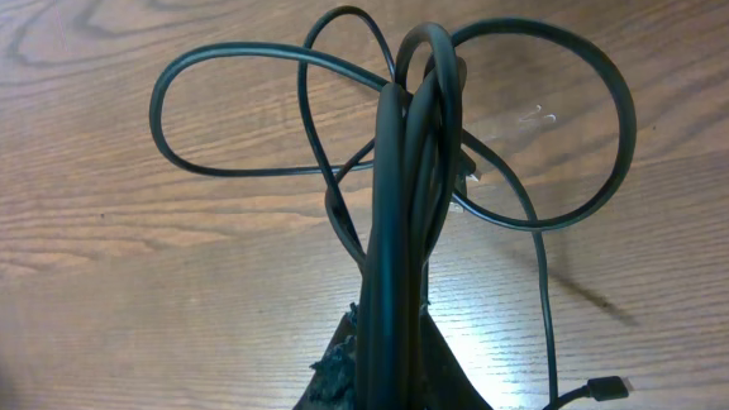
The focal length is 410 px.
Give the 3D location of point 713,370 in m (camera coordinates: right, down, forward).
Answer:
(0.224, 0.106, 0.258)

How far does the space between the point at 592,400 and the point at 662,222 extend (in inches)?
5.19

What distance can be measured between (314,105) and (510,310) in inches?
8.79

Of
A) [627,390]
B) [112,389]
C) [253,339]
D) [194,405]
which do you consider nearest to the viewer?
[627,390]

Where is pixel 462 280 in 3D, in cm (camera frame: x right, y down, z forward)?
(7.4, 5.7, 31.0)

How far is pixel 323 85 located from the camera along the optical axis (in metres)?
0.34

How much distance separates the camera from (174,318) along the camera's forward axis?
408 millimetres

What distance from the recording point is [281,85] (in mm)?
353

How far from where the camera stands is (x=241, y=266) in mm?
377

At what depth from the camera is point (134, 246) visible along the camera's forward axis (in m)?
0.42

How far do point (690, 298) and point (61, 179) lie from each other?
1.908ft

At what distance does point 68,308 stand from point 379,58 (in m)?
0.43

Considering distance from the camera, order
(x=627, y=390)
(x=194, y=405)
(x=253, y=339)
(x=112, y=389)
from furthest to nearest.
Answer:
(x=112, y=389), (x=194, y=405), (x=253, y=339), (x=627, y=390)

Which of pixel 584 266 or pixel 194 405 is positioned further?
pixel 194 405

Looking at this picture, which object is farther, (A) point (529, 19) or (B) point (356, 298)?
(B) point (356, 298)

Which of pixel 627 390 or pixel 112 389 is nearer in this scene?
pixel 627 390

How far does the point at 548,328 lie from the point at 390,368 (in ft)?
0.89

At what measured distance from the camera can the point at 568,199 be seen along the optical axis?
0.28 metres

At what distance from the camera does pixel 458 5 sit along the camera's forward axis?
299 mm

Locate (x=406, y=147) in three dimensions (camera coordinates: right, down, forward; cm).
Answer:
(0.8, -1.1, 8.1)

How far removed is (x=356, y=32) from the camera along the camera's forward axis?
0.33m

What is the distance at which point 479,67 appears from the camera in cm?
29.7

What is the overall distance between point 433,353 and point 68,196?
504mm
